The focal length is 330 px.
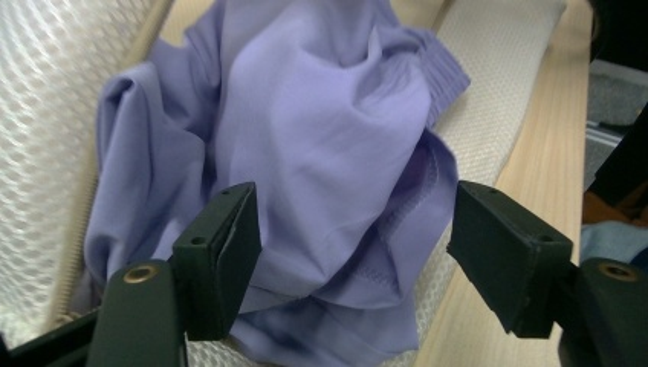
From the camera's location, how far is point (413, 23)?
0.832 feet

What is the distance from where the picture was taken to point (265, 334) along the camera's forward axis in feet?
0.453

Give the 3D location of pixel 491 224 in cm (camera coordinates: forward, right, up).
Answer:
(7.9, 4.0, -1.0)

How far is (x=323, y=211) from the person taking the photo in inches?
4.87

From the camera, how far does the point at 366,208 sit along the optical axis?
0.127 m

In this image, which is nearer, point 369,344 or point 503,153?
point 369,344

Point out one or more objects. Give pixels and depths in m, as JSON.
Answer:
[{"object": "crumpled lilac cloth garment", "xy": [321, 138], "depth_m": 0.127}]

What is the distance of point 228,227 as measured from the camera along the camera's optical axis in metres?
0.076

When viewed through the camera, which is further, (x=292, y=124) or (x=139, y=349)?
(x=292, y=124)

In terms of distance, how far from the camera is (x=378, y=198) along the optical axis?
12.7cm

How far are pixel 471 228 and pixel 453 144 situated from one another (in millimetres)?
136

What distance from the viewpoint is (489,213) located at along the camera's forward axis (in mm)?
80

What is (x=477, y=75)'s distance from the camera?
236mm

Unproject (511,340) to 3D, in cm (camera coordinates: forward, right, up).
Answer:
(15.7, 8.9, -7.4)

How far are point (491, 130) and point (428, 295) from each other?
12.1 centimetres

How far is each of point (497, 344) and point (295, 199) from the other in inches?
4.74

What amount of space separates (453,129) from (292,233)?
0.152 m

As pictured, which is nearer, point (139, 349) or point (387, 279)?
point (139, 349)
